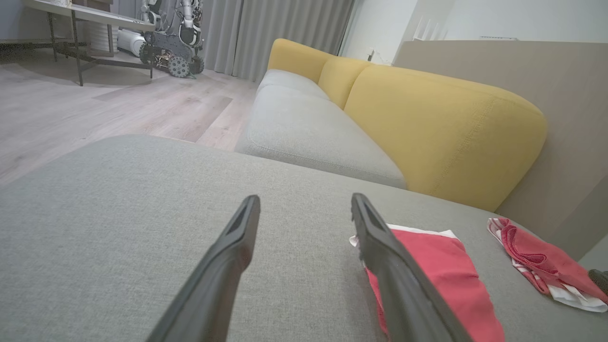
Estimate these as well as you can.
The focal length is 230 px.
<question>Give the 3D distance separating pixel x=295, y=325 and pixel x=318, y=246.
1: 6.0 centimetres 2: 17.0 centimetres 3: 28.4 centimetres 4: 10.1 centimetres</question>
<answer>4: 10.1 centimetres</answer>
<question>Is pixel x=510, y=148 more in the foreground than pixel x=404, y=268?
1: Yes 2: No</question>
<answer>2: No</answer>
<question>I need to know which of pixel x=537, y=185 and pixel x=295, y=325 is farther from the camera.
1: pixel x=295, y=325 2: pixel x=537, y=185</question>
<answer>2: pixel x=537, y=185</answer>
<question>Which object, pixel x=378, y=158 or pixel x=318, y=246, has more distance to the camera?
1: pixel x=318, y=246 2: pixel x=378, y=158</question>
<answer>2: pixel x=378, y=158</answer>
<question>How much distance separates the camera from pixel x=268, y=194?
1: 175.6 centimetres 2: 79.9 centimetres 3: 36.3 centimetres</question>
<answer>3: 36.3 centimetres</answer>
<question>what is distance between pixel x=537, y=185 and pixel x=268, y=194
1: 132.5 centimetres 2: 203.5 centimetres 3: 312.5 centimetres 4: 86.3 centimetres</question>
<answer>4: 86.3 centimetres</answer>
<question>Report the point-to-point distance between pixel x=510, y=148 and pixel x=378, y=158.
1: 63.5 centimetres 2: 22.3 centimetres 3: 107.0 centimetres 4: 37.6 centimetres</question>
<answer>4: 37.6 centimetres</answer>
